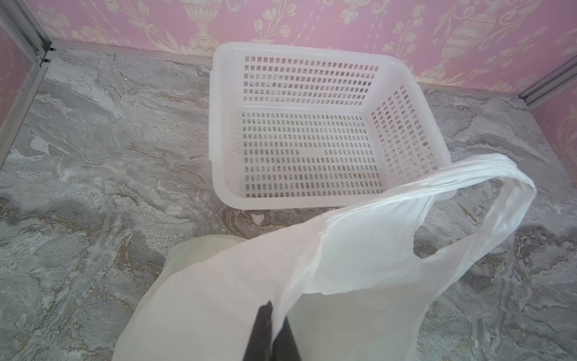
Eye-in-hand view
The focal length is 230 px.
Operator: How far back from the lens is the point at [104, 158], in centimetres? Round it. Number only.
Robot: 35
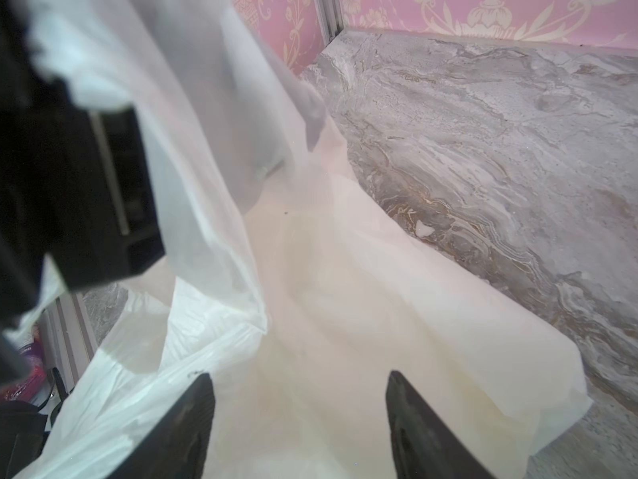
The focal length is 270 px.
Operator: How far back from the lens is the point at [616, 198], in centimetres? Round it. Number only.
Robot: 28
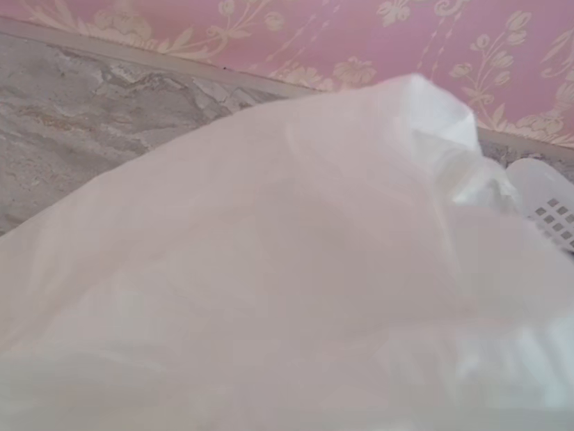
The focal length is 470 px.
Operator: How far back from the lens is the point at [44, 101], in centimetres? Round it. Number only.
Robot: 45
